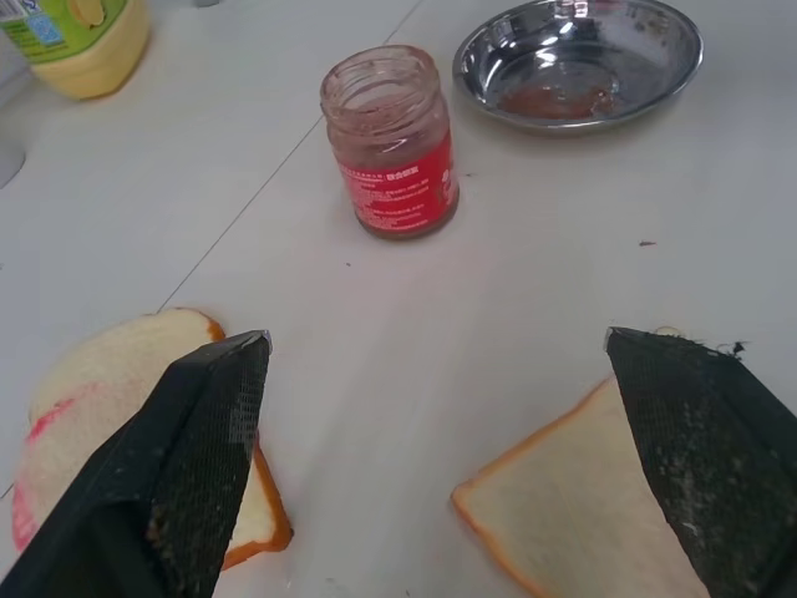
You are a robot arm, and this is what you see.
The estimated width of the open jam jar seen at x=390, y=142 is 5.5 cm.
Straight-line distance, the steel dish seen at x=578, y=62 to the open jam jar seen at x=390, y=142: 18.3 cm.
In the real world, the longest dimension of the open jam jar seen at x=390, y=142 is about 9.0 cm.
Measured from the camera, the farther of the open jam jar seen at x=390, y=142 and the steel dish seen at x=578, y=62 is the steel dish.
